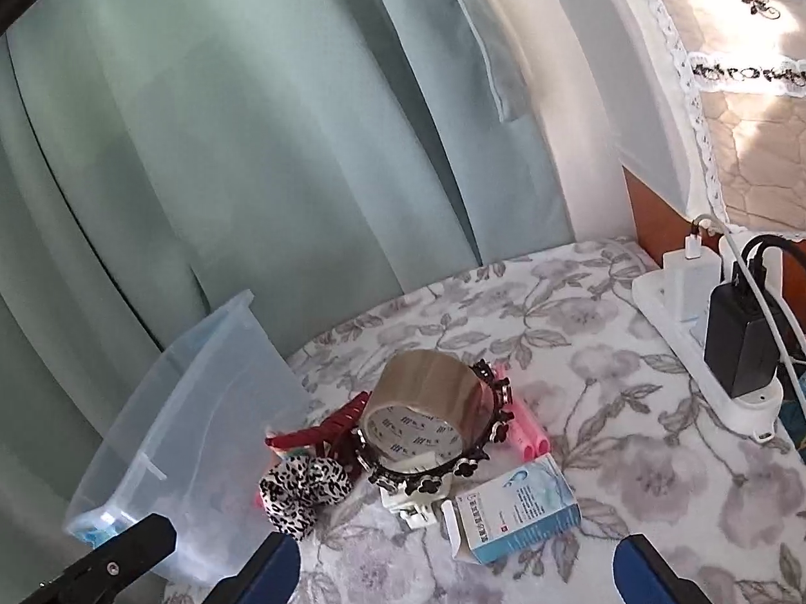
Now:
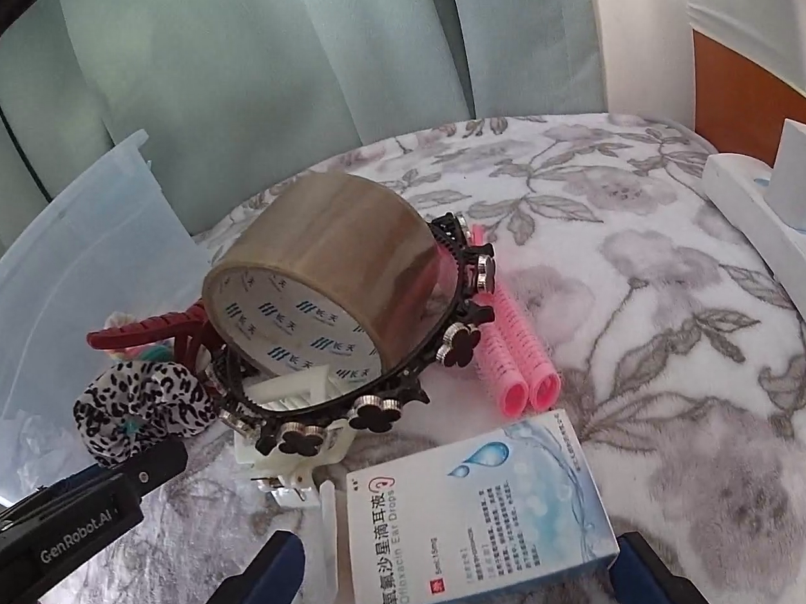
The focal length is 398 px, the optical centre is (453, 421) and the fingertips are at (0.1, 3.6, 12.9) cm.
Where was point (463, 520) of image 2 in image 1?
[511, 502]
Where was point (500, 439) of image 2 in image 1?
[523, 469]
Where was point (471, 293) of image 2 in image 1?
[501, 406]
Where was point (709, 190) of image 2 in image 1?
[637, 302]
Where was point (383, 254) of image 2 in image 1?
[454, 390]
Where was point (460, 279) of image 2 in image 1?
[494, 399]
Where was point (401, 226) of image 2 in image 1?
[459, 373]
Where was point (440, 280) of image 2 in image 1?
[483, 398]
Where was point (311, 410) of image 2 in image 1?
[433, 470]
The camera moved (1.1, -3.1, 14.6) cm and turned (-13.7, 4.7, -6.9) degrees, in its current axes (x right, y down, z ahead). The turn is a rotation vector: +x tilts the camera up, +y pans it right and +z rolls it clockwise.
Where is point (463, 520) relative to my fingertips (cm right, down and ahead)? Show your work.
Same point in image 1: (511, 502)
Lens distortion: small
Without the rotation = (511, 502) rotated by (13.7, -4.7, 6.9) degrees = (473, 410)
Parallax in y = 410 − 520 = -110 px
Pixels from centre = 410 − 421 = -11 px
Depth = (focal length × move down − pixels from centre × move ahead) ÷ parallax = (398 × (-3.1) − (-11) × 14.6) ÷ (-110) = (-1233.8 − (-160.6)) ÷ (-110) = -1073.2 ÷ (-110) = 9.8 cm
Right of the camera = (x − centre x) × depth ÷ focal length = (463 − 453) × 9.8 ÷ 398 = 0.2 cm
Down from the camera = (y − centre y) × depth ÷ focal length = (520 − 421) × 9.8 ÷ 398 = 2.4 cm
From the fingertips = (right, down, depth) − fingertips = (0.2, 2.4, 9.8) − (0.1, 3.6, 12.9) = (0.1, -1.2, -3.1) cm
Between the fingers? no
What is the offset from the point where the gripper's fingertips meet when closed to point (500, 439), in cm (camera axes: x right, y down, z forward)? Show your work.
Same point in image 1: (523, 469)
Lens distortion: small
Without the rotation = (523, 469) rotated by (13.7, -4.7, 6.9) degrees = (489, 380)
Parallax in y = 380 − 439 = -59 px
Pixels from centre = 380 − 421 = -41 px
Depth = (focal length × move down − pixels from centre × move ahead) ÷ parallax = (398 × (-3.1) − (-41) × 14.6) ÷ (-59) = (-1233.8 − (-598.6)) ÷ (-59) = -635.2 ÷ (-59) = 10.8 cm
Right of the camera = (x − centre x) × depth ÷ focal length = (500 − 453) × 10.8 ÷ 398 = 1.3 cm
Down from the camera = (y − centre y) × depth ÷ focal length = (439 − 421) × 10.8 ÷ 398 = 0.5 cm
From the fingertips = (right, down, depth) − fingertips = (1.3, 0.5, 10.8) − (0.1, 3.6, 12.9) = (1.2, -3.1, -2.1) cm
Between the fingers? no
